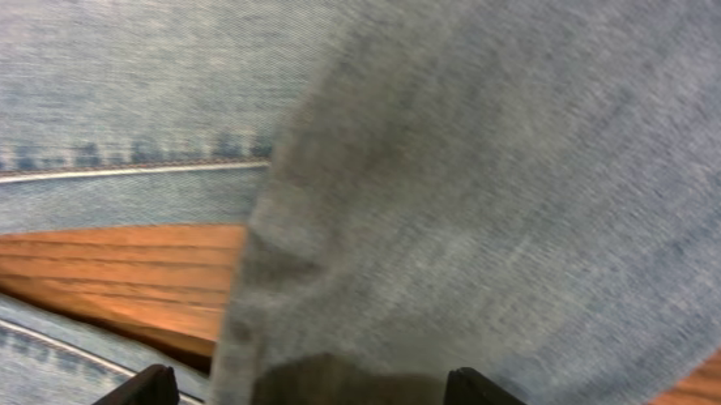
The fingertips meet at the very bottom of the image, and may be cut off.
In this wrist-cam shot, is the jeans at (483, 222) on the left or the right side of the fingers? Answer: Going by the photo, right.
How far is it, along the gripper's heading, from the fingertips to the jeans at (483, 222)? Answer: About 63 mm along the axis.
